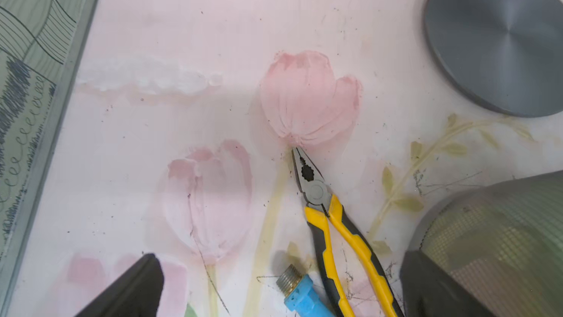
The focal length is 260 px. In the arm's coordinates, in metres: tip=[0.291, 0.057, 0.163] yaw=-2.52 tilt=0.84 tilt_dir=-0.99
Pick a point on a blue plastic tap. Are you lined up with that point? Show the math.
Blue plastic tap: pixel (311, 309)
Going straight down, the gripper lands at: (277, 244)
Offset right in the image ~ 0.027 m
Offset up in the image ~ -0.043 m
Image right, in the arm's axes = (cos(yaw), sin(yaw)) = (cos(-2.52), sin(-2.52)) = (-0.813, -0.582)
Image up, in the arm's axes = (-sin(yaw), cos(yaw)) = (0.582, -0.813)
Move = offset right * image right + offset up * image up = 0.027 * (-0.813, -0.582) + (-0.043) * (0.582, -0.813) = (-0.047, 0.019) m
New position = tip + move = (0.291, 0.057) + (-0.047, 0.019) = (0.244, 0.076) m
Distance to move = sqrt((-0.047)**2 + 0.019**2) = 0.051 m
Lined up (within 0.02 m)? 0.051 >= 0.02, so no
